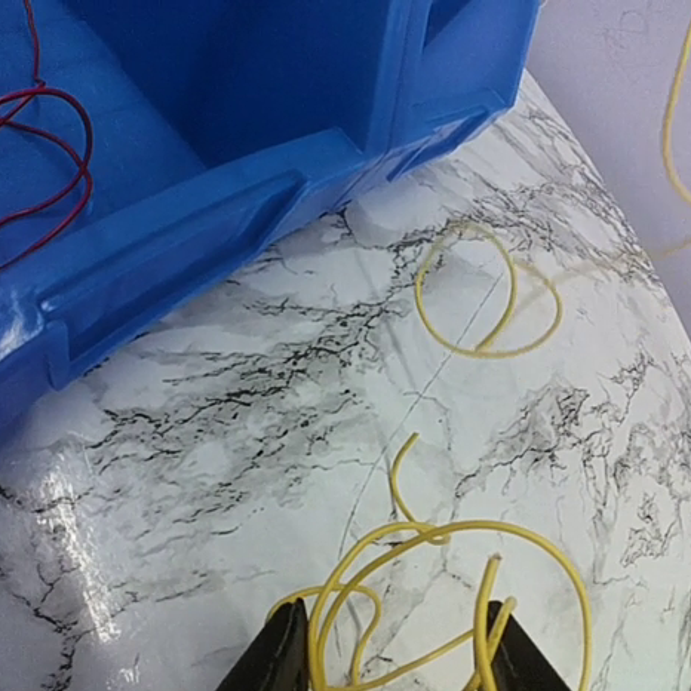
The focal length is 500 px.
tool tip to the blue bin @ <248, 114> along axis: 0.106 meters
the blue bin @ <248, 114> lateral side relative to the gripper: left
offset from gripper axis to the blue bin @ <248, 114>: 0.047 meters to the left and 0.101 meters up
